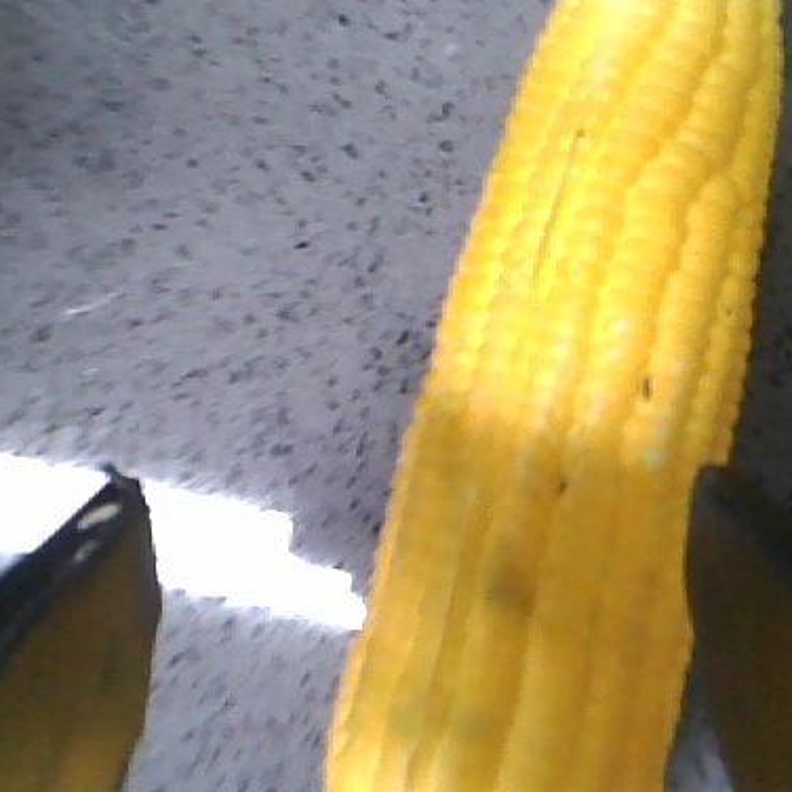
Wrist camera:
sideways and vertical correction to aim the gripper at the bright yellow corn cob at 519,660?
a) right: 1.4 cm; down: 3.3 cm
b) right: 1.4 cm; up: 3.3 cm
a) right: 1.4 cm; down: 3.3 cm
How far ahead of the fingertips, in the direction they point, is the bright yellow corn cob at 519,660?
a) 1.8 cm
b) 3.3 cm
a) 1.8 cm
